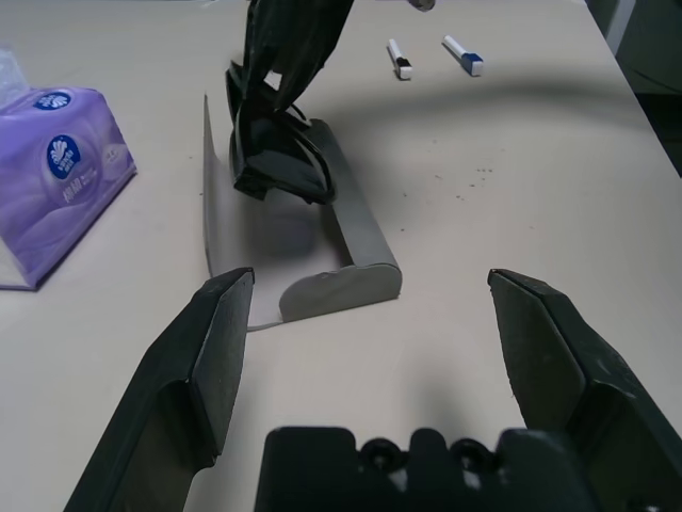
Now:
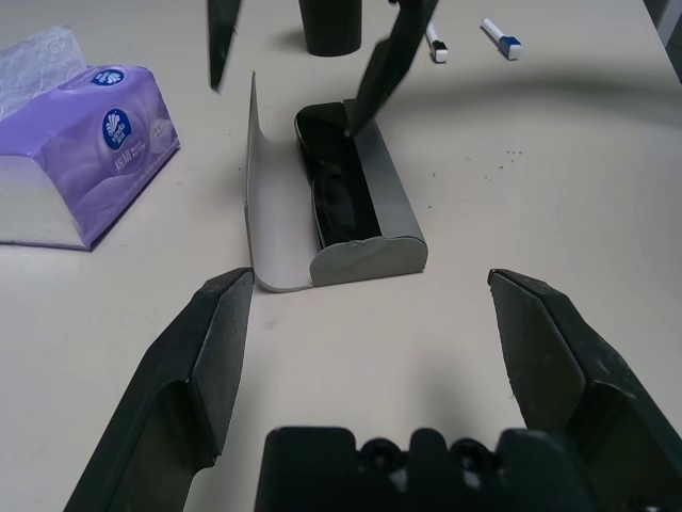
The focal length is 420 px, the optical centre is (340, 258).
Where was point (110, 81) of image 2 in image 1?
[55, 105]
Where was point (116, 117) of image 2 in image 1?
[63, 144]
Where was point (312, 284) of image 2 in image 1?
[282, 319]
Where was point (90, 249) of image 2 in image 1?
[35, 288]
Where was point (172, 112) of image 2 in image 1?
[128, 134]
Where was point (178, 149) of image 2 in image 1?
[135, 175]
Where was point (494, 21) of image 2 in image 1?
[456, 38]
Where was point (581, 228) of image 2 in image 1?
[555, 247]
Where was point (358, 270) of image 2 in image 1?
[330, 302]
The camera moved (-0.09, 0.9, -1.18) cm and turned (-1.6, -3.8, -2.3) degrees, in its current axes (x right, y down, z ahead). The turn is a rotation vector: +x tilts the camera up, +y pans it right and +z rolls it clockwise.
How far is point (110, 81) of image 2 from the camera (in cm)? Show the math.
Match in image 1: (55, 105)
Lens distortion: small
Without the rotation = (55, 105) rotated by (1.6, 3.8, 2.3) degrees = (98, 88)
Parallax in x = 98 - 110 = -12 px
Pixels from centre = 98 - 340 = -242 px
Depth = (focal length · move right - pixels from centre · move ahead) / parallax = (420 · (-0.09) - (-242) · (-1.18)) / (-12) = (-37.8 - 285.56) / (-12) = -323.36 / (-12) = 26.9 cm
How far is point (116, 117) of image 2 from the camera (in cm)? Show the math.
Match in image 1: (63, 144)
Lens distortion: small
Without the rotation = (63, 144) rotated by (1.6, 3.8, 2.3) degrees = (104, 126)
Parallax in x = 104 - 116 = -12 px
Pixels from centre = 104 - 340 = -236 px
Depth = (focal length · move right - pixels from centre · move ahead) / parallax = (420 · (-0.09) - (-236) · (-1.18)) / (-12) = (-37.8 - 278.48) / (-12) = -316.28 / (-12) = 26.4 cm
